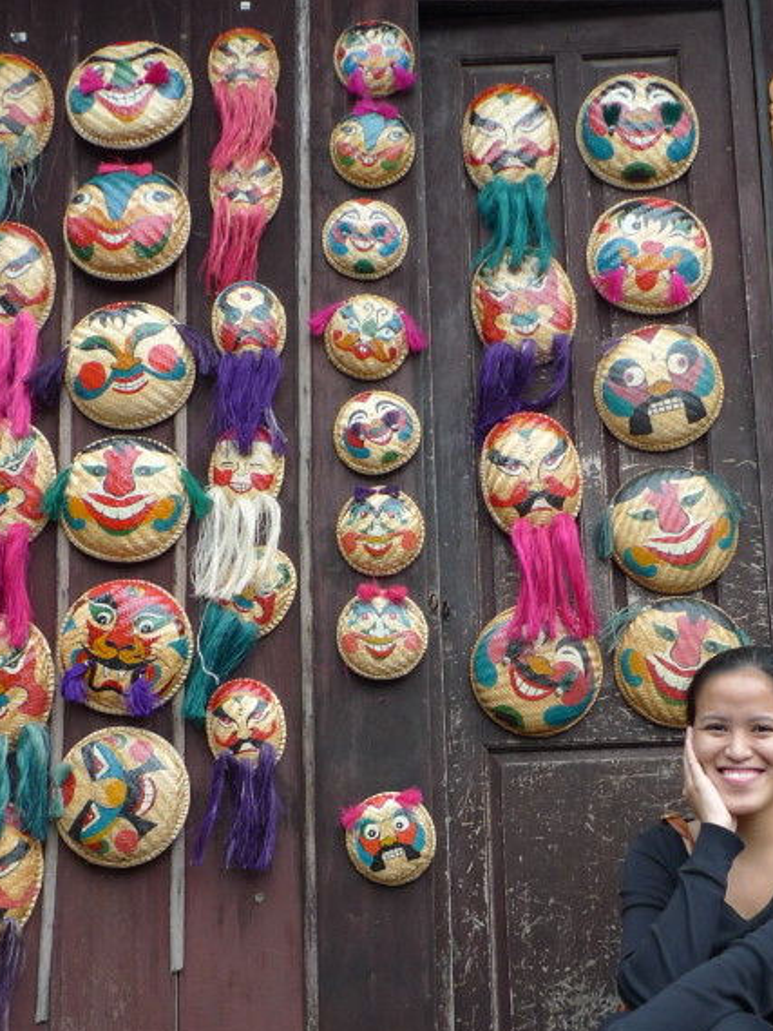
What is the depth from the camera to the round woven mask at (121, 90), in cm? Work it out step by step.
Opposite edges: (64, 97), (193, 97)
True size across the line of sight ≈ 24.5 cm
Size in pixels = 193 − 64 = 129 px
Focal length ≈ 1470 px
Depth = focal length × true size / size in pixels = 1470 × 24.5 / 129 = 279.2 cm
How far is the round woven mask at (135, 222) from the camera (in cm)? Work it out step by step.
Opposite edges: (63, 222), (190, 222)
True size across the line of sight ≈ 24.0 cm
Size in pixels = 190 − 63 = 127 px
Depth = focal length × true size / size in pixels = 1470 × 24.0 / 127 = 277.8 cm
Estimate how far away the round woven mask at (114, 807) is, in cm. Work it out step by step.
Opposite edges: (122, 726), (122, 870)
True size across the line of sight ≈ 25.2 cm
Size in pixels = 870 − 726 = 144 px
Depth = focal length × true size / size in pixels = 1470 × 25.2 / 144 = 257.2 cm
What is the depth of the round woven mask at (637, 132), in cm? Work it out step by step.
Opposite edges: (575, 131), (699, 131)
True size across the line of sight ≈ 24.3 cm
Size in pixels = 699 − 575 = 124 px
Depth = focal length × true size / size in pixels = 1470 × 24.3 / 124 = 288.1 cm
